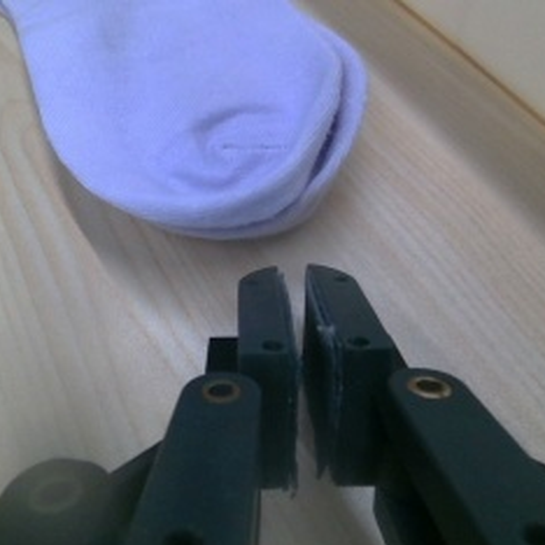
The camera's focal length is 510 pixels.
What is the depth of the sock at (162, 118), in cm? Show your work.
True size ≈ 8.1 cm
Edge pixels: (43, 118), (359, 118)
Apparent size = 359 − 43 = 316 px
Distance = focal length × true size / apparent size = 510 × 8.1 / 316 = 13.1 cm
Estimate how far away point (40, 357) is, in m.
0.117
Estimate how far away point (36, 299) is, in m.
0.124
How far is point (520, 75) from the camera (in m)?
0.137
